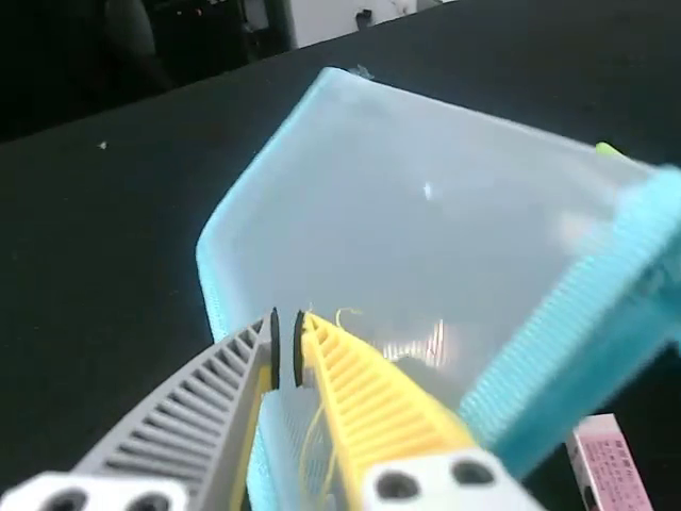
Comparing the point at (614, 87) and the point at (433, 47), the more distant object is the point at (433, 47).
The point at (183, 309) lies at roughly 25.6 cm from the camera.
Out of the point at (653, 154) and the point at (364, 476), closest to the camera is the point at (364, 476).
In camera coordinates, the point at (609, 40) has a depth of 37.2 cm.
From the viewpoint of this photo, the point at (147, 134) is 37.8 cm away.
